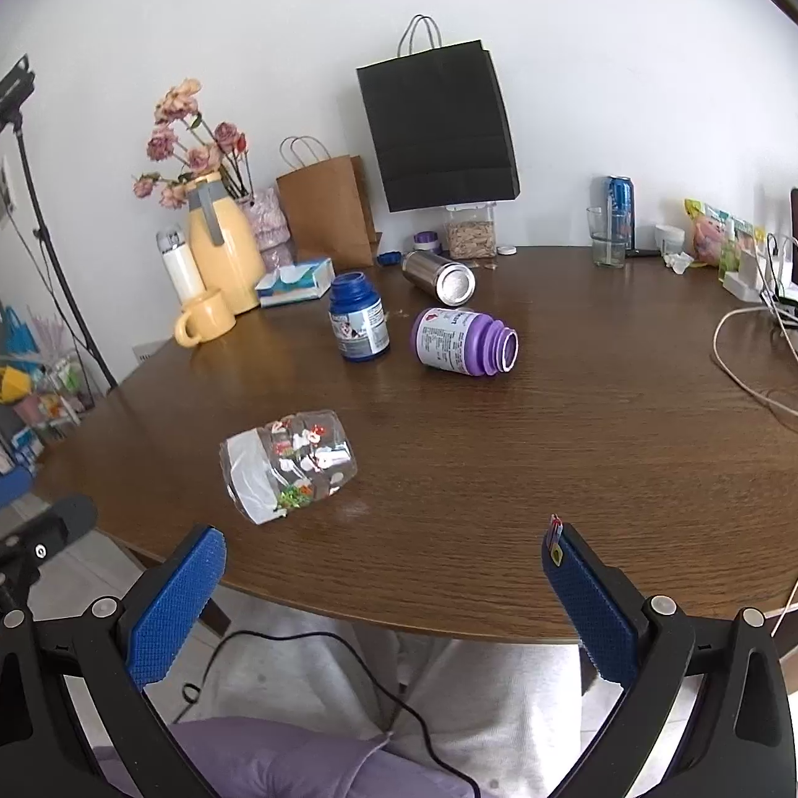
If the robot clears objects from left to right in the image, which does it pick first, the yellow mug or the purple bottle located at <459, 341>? the yellow mug
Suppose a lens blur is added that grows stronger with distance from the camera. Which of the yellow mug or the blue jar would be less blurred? the blue jar
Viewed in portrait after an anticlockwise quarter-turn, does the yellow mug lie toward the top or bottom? bottom
